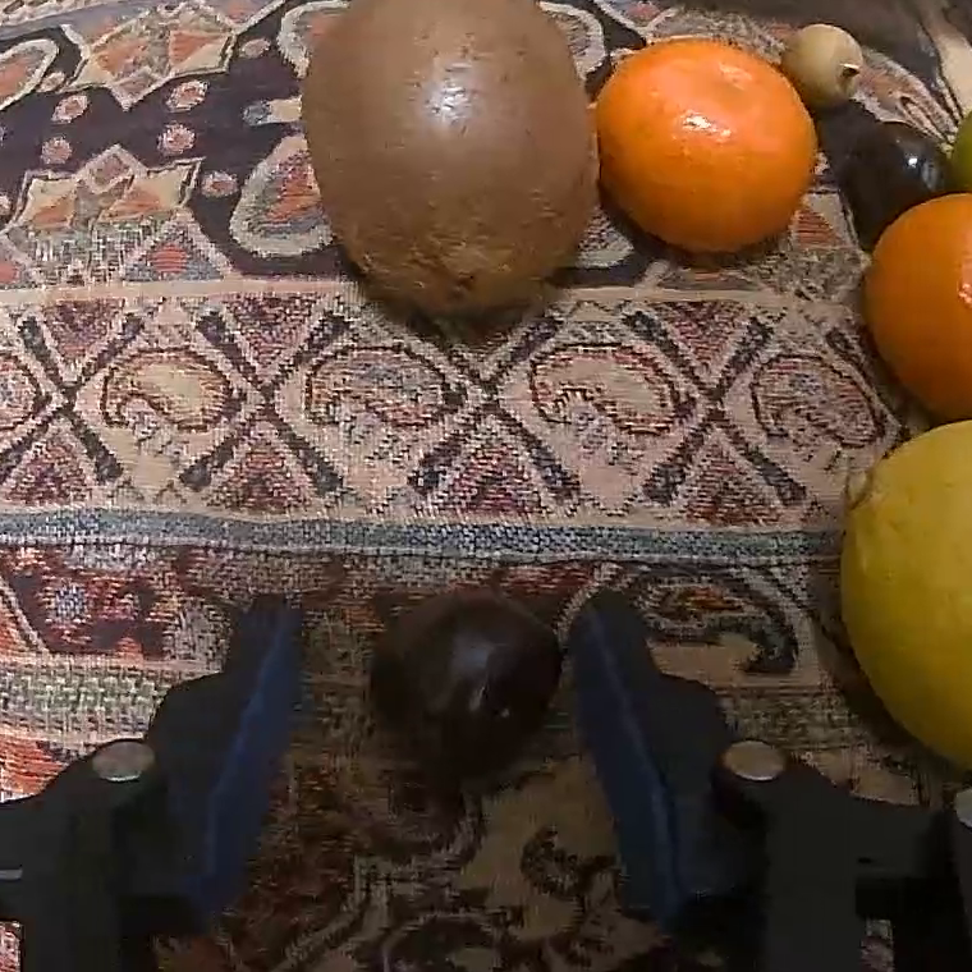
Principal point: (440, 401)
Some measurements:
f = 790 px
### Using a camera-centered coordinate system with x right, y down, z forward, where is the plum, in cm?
0.4, 3.7, 10.5

